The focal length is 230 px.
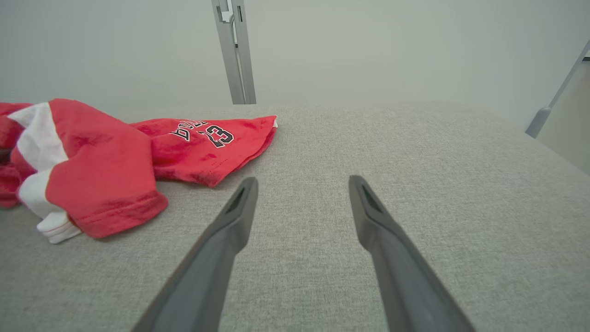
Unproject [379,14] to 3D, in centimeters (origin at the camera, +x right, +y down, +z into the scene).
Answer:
(21.7, -38.3, 57.4)

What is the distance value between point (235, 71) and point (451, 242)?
661mm

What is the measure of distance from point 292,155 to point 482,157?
229mm

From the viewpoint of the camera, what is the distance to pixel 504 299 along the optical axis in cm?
14.5

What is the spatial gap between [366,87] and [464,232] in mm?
584

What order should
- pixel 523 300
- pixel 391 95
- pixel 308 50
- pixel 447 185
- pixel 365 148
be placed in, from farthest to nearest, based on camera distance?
pixel 391 95 > pixel 308 50 > pixel 365 148 > pixel 447 185 > pixel 523 300

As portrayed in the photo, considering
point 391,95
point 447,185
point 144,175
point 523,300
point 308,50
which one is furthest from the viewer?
point 391,95

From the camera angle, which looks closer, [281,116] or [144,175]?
[144,175]

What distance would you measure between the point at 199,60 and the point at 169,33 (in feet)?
0.32

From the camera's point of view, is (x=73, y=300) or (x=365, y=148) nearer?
(x=73, y=300)

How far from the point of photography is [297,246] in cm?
17.8

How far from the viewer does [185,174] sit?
21.2cm

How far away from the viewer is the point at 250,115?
36.3 centimetres

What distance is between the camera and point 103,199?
17.6 centimetres

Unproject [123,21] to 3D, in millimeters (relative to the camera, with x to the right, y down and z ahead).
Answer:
(-455, -380, 581)

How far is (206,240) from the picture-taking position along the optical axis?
73mm

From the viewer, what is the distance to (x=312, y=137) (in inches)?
11.85

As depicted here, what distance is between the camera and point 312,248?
0.18 metres

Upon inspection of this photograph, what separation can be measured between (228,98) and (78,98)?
496mm

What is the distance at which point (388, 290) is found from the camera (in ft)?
0.21

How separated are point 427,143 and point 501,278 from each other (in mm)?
177

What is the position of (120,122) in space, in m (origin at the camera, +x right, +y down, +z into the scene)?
(-0.189, -0.046, 0.242)

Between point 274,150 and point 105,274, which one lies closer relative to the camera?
point 105,274
